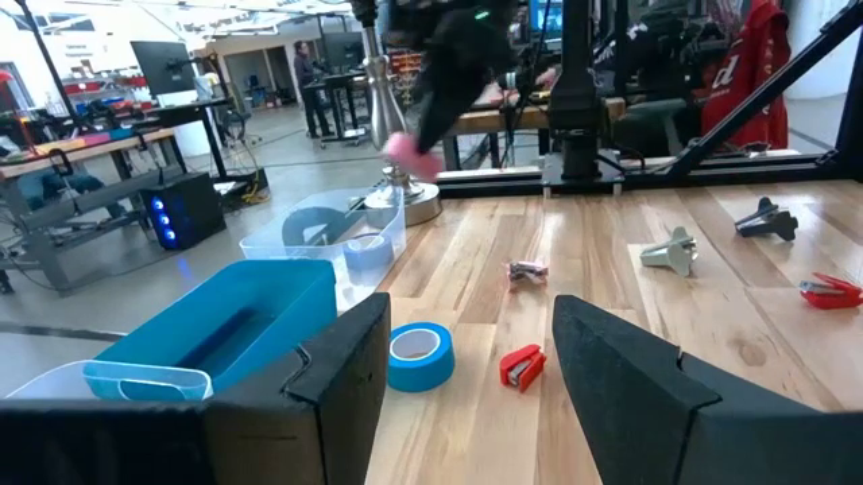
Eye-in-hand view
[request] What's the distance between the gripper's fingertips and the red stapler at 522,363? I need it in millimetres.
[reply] 258 millimetres.
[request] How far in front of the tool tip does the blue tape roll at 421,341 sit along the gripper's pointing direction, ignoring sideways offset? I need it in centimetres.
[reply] 23.2 centimetres.
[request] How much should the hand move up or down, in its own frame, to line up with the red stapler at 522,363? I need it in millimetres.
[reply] 151 millimetres down.
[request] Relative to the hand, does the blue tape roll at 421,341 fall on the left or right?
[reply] Left.
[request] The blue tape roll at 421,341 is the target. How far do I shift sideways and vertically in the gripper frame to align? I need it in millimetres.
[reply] 23 millimetres left and 151 millimetres down.
